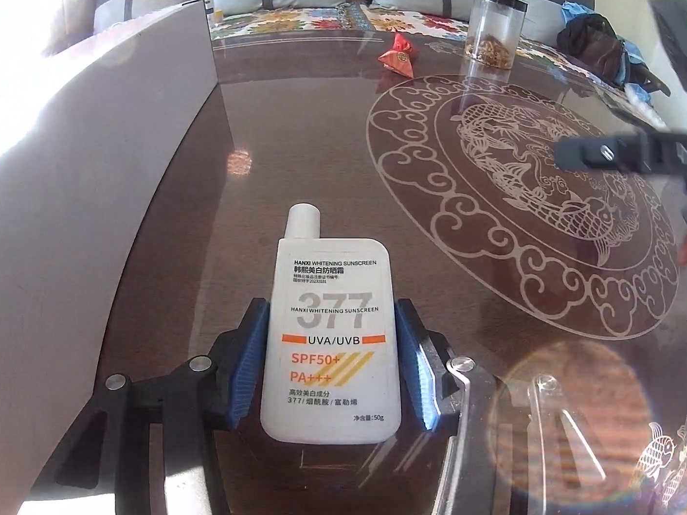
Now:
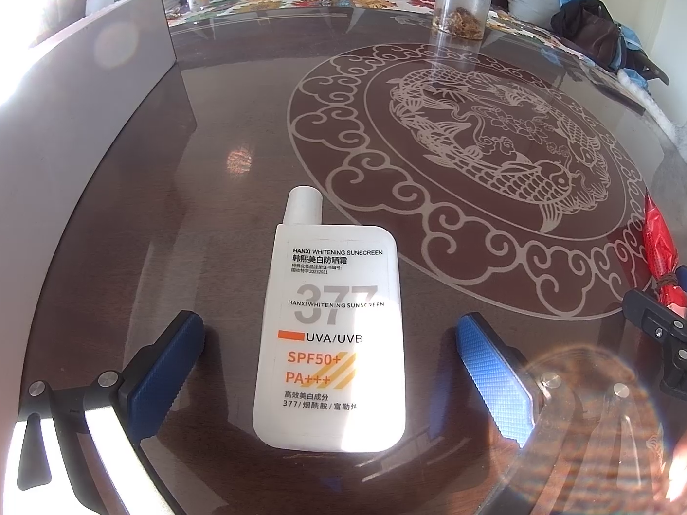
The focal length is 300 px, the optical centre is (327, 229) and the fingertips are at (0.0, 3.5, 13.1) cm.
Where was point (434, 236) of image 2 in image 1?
[527, 277]
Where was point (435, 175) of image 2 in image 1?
[517, 218]
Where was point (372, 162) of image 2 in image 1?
[465, 207]
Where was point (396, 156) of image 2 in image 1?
[482, 200]
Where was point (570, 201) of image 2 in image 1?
[614, 234]
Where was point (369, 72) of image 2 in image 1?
[430, 107]
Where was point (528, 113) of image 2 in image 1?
[569, 149]
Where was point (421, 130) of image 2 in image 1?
[494, 172]
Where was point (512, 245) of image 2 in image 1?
[581, 280]
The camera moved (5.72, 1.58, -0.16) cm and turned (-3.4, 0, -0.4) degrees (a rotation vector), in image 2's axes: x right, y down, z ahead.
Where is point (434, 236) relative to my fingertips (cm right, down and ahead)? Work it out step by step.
In image 1: (527, 277)
Lens distortion: too large to triangulate
Depth: about 13.9 cm
Right of the camera: about 5.2 cm
Down from the camera: about 0.3 cm
Offset = (right, down, depth) - fingertips = (5.2, 0.3, 13.9) - (0.0, 3.5, 13.1) = (5.2, -3.2, 0.8) cm
If I closed now, would that point be between the fingertips? no
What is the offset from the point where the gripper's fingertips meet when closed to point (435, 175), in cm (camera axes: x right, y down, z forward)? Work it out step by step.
In image 1: (517, 218)
Lens distortion: too large to triangulate
Depth: about 16.3 cm
Right of the camera: about 6.2 cm
Down from the camera: about -3.2 cm
Offset = (right, down, depth) - fingertips = (6.2, -3.2, 16.3) - (0.0, 3.5, 13.1) = (6.2, -6.7, 3.2) cm
If I closed now, would that point be between the fingertips? no
